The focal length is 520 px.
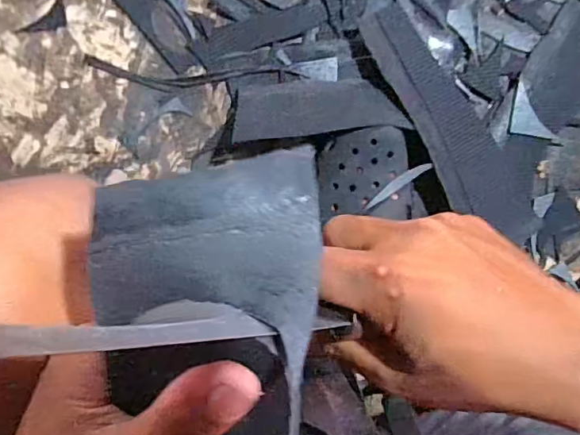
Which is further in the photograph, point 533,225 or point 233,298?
point 533,225

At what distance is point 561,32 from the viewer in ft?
1.947

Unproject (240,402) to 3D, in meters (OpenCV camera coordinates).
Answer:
(-0.017, 0.064, 0.178)

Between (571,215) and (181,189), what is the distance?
0.550 metres

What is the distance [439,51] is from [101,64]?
36.4 centimetres

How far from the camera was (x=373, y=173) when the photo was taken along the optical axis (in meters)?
0.540

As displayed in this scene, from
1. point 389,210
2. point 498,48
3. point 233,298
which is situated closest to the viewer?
point 233,298

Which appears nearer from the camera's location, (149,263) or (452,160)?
(149,263)

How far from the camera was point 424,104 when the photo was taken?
0.571 metres

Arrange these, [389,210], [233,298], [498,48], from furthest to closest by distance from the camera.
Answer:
1. [498,48]
2. [389,210]
3. [233,298]

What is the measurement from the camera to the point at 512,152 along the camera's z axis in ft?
1.953

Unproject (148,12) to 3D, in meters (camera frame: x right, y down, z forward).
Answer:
(-0.149, -0.216, 0.579)

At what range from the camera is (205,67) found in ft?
1.919

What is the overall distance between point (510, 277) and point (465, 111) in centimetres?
41.6

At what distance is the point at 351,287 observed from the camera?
0.206m

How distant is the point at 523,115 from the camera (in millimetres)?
593

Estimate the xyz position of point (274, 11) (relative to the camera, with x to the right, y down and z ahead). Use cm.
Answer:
(-1.6, -21.8, 57.6)

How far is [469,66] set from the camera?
1.951ft

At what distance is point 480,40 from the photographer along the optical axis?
1.943 ft

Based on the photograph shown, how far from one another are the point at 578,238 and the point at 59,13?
628 mm

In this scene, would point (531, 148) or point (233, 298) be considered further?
point (531, 148)

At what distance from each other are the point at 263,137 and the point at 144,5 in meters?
0.186

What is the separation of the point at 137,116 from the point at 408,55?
0.978 feet
